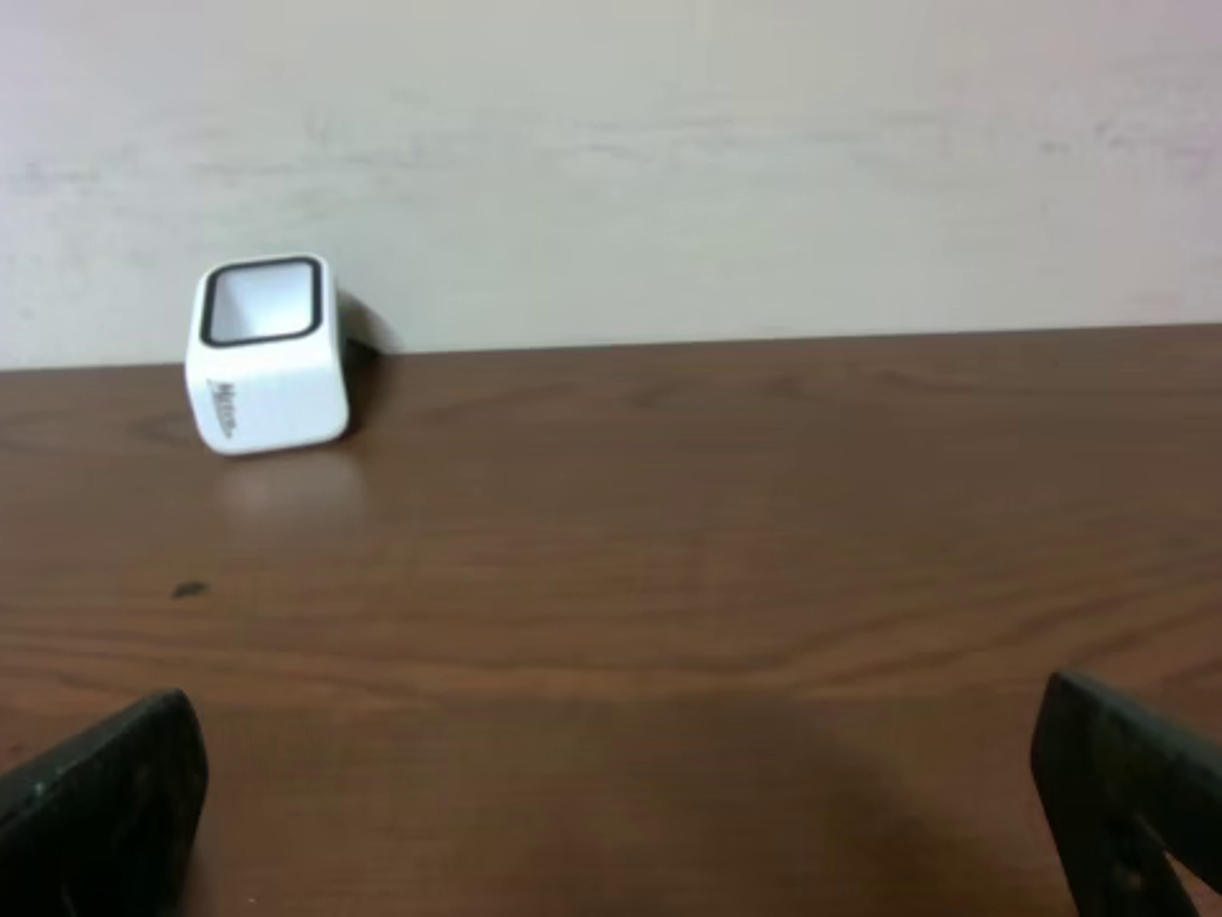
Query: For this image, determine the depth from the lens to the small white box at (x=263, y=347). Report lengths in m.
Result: 0.471
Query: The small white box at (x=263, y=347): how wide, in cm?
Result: 8.6
